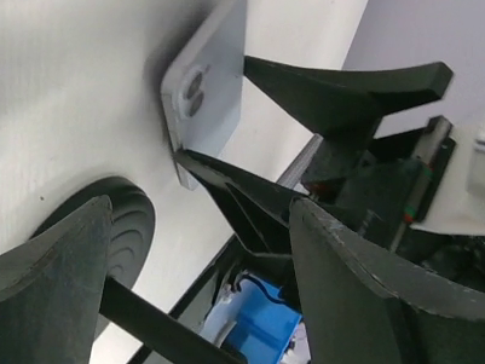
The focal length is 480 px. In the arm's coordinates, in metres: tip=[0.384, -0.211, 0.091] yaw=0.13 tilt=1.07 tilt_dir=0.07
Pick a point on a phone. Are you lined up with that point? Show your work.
Phone: pixel (205, 91)
Spot straight below the gripper: (31, 125)
Offset right in the image ≈ 0.098 m
Offset up in the image ≈ -0.065 m (measured parallel to the ground, though from here the point appears above the landing spot)
Image right, in the arm's axes = (cos(yaw), sin(yaw)) = (cos(0.13), sin(0.13)) = (0.992, 0.130)
Image up, in the arm's axes = (-sin(yaw), cos(yaw)) = (-0.130, 0.992)
Move = offset right × image right + offset up × image up = 0.098 × (0.992, 0.130) + (-0.065) × (-0.130, 0.992) = (0.106, -0.052) m
Goal = tip + move = (0.384, -0.211) + (0.106, -0.052) = (0.490, -0.263) m
Distance to move = √(0.106² + (-0.052)²) = 0.118 m
Lined up (within 0.02 m)? 0.118 ≥ 0.02, so no
